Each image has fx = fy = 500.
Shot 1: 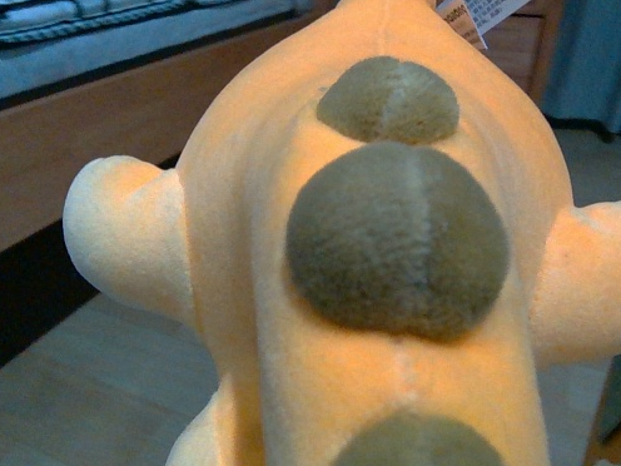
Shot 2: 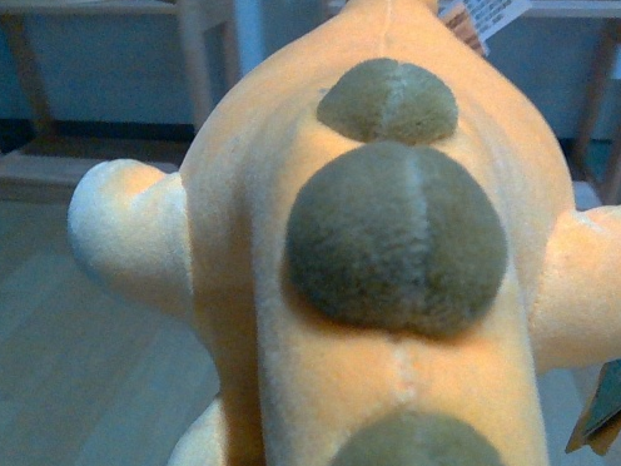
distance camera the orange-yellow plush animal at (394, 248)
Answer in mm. Maybe 51 mm.
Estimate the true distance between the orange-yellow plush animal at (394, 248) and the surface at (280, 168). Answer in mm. I'd say 26 mm.
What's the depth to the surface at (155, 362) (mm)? I'd say 828 mm.
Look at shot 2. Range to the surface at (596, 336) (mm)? It's 114 mm away.
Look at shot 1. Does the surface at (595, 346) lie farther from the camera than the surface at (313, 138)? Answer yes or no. Yes
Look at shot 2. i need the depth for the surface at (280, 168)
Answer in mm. Approximately 71 mm.
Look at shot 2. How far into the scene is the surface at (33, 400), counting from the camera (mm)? Approximately 770 mm.
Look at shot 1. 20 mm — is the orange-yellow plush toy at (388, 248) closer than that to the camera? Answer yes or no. No
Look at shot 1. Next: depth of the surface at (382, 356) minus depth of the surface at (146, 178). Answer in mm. Looks like -83 mm.
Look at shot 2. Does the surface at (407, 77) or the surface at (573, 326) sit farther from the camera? The surface at (573, 326) is the farther one.
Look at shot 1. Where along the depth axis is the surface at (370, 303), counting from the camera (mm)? It's 52 mm away.
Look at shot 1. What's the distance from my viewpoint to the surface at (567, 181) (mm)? It's roughly 126 mm from the lens.
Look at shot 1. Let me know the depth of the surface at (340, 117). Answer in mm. Depth: 67 mm.
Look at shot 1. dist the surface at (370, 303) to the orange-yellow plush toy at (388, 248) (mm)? I get 6 mm.
